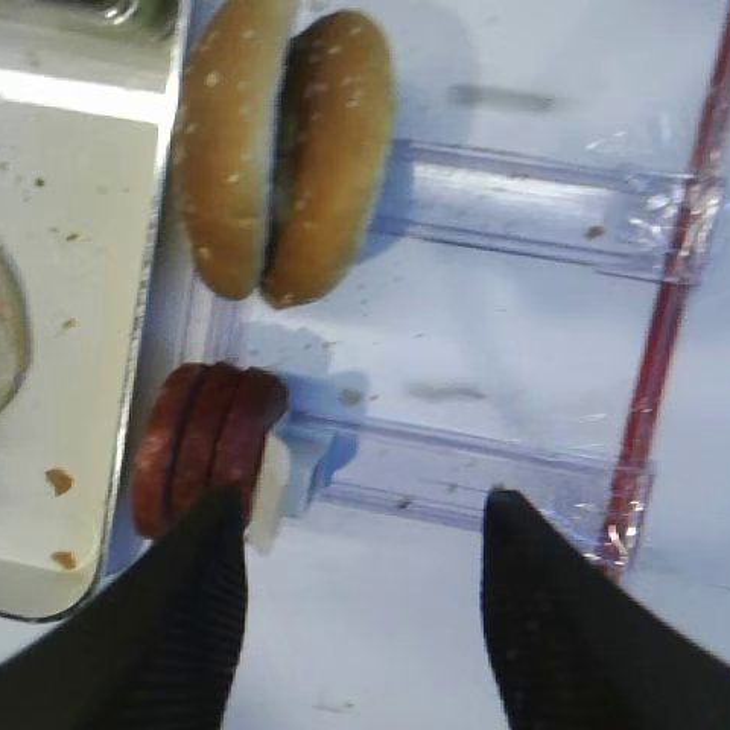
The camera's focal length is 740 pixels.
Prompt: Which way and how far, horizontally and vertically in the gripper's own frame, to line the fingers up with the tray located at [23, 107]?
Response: left by 5.2 inches / up by 1.8 inches

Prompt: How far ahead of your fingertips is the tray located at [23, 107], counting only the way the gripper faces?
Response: around 8.0 inches

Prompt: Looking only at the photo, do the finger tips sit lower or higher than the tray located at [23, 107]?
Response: lower

